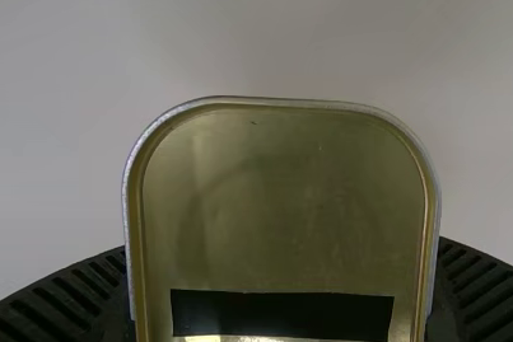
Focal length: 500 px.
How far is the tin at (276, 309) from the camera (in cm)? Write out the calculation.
Physical size ≈ 5.3 cm
Edges: (131, 309), (429, 309)
Size in the image = 429 - 131 = 298 px
Depth = focal length × physical size / size in the image = 500 × 5.3 / 298 = 8.9 cm
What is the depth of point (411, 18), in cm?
18.5
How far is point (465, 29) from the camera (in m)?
0.19
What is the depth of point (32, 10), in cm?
17.8
